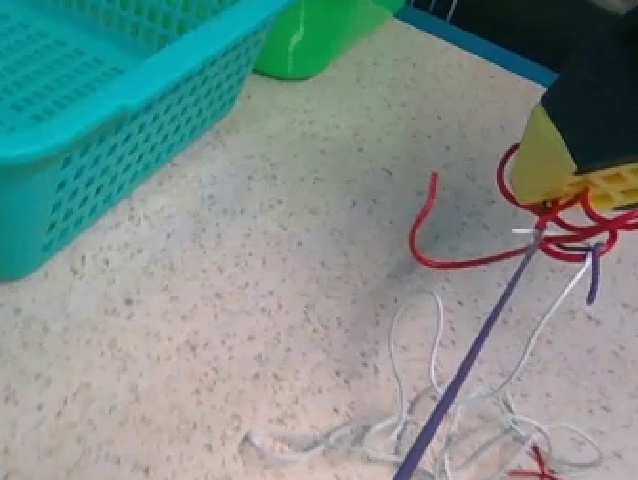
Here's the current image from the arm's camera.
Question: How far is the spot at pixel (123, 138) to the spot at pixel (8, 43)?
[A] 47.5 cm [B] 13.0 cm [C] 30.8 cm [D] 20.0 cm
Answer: D

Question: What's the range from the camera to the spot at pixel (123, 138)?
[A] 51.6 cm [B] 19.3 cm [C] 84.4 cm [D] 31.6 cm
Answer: D

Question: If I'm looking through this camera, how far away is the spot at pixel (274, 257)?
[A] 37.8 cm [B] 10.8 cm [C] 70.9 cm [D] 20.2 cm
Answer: A

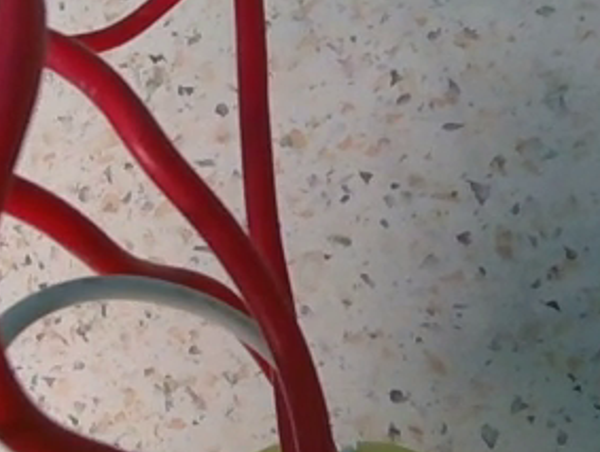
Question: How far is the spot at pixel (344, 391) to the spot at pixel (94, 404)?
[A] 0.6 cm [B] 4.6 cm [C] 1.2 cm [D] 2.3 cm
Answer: B

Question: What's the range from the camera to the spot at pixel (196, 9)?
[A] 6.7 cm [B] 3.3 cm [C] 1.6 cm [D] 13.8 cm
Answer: D

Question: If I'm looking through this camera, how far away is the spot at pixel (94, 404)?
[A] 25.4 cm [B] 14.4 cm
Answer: B

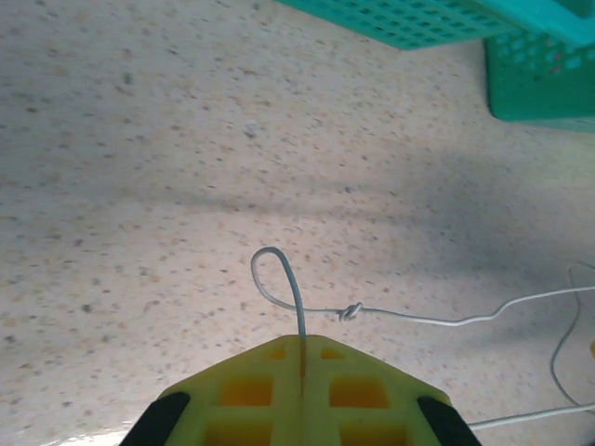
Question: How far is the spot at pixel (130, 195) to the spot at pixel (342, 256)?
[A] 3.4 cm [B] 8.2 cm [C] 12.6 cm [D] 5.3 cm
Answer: C

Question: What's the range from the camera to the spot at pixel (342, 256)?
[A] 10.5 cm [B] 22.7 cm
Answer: B

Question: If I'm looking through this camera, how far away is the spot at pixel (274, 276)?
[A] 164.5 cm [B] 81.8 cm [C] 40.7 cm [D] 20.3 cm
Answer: D

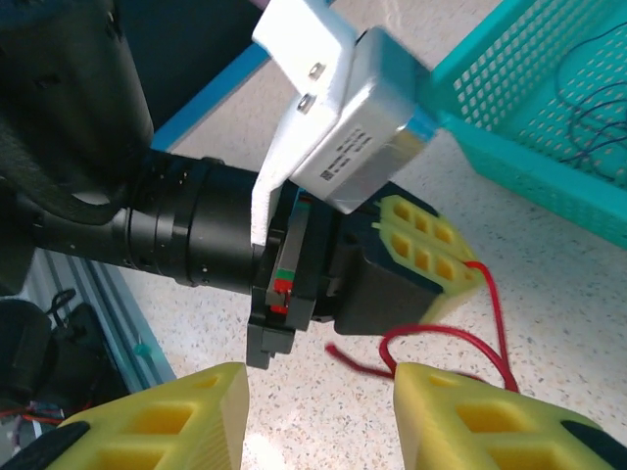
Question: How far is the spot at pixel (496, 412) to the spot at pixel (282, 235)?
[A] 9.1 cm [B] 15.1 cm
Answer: A

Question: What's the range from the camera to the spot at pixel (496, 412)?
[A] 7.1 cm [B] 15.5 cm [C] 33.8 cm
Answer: A

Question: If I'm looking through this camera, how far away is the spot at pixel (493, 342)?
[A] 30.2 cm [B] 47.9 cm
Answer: A

